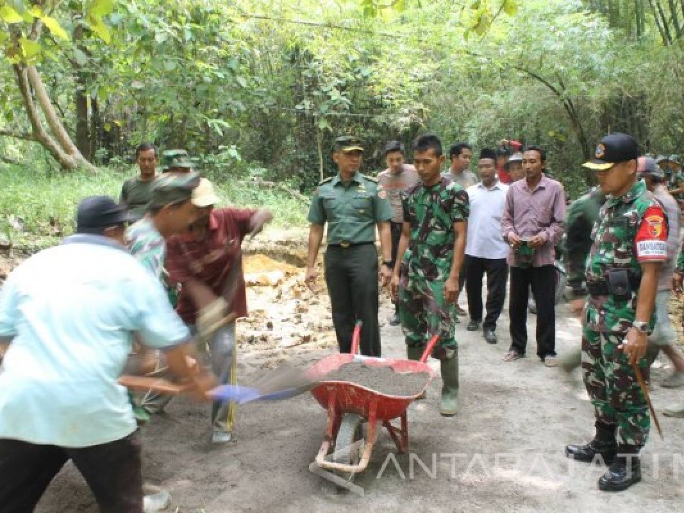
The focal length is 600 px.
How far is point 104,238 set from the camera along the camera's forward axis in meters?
2.17

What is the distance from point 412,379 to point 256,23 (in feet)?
35.8

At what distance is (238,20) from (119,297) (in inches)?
410

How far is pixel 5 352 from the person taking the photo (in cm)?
211

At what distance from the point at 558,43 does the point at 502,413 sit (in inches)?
292

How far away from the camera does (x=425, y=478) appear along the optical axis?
3529 mm

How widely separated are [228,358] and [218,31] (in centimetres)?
686

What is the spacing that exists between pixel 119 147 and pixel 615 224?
45.1 ft

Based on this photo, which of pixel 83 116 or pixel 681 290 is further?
pixel 83 116

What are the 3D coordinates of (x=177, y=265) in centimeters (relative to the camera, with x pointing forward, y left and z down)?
(386, 106, 6)

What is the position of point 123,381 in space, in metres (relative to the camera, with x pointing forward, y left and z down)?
(2.28, 0.83, 0.48)

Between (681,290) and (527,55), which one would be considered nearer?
(681,290)

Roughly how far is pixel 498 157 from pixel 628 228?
15.1ft

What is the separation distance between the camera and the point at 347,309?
478cm

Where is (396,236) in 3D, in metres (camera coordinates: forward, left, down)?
(6.78, -0.61, -0.23)

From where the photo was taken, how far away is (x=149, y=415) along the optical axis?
416 cm

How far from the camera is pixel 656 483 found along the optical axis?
338 cm

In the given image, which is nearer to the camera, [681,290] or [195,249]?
[195,249]

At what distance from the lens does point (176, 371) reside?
225 centimetres

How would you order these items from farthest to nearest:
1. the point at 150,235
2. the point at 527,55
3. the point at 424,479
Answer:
the point at 527,55, the point at 424,479, the point at 150,235

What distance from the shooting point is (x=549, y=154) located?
13.1m

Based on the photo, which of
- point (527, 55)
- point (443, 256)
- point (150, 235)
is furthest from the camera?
point (527, 55)

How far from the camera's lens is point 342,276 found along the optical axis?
15.4ft
